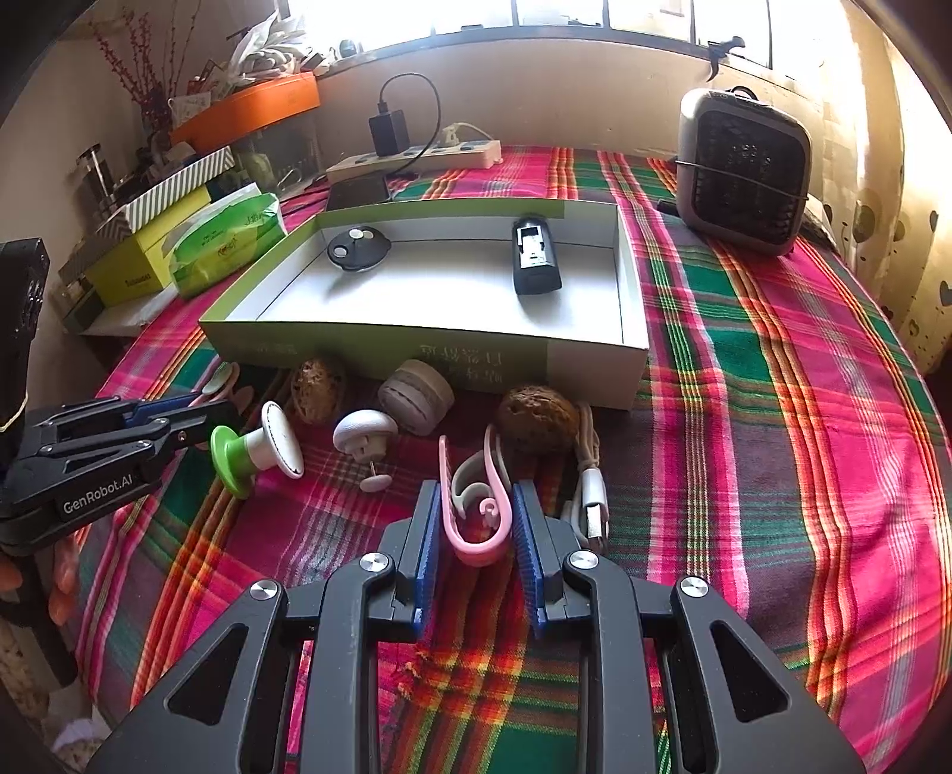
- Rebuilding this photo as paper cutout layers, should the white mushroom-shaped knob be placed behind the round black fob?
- no
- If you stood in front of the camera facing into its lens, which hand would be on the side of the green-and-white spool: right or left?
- right
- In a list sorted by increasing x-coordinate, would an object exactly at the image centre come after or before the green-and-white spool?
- after
